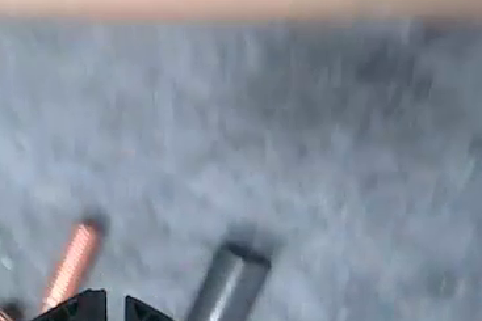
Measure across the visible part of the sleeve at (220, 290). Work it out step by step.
Physical size ≈ 1.8 cm
Edge pixels: (202, 282), (253, 305)
Size in the image = √((253 - 202)² + (305 - 282)²) = 56 px
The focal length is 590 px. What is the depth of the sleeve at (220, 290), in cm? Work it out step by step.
Distance from the camera = focal length · physical size / size in the image = 590 · 1.8 / 56 = 19.0 cm
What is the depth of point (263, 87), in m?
0.182
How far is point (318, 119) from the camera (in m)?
0.184
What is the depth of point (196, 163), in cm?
18.8
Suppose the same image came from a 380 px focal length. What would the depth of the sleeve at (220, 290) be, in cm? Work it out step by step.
Distance from the camera = focal length · physical size / size in the image = 380 · 1.8 / 56 = 12.2 cm
